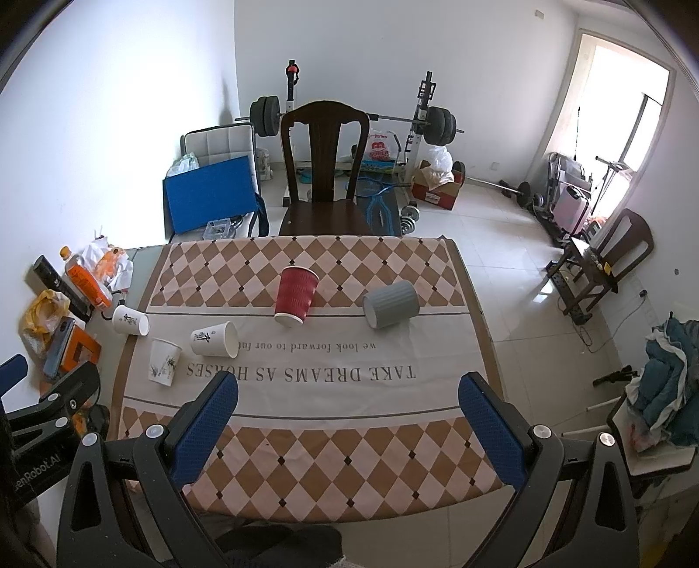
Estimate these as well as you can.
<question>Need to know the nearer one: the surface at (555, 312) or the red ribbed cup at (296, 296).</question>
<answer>the red ribbed cup at (296, 296)</answer>
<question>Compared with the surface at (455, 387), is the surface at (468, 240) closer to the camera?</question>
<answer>no</answer>
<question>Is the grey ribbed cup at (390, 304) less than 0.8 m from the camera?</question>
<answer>yes</answer>
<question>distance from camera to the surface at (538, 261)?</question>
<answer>approximately 1.891 m</answer>
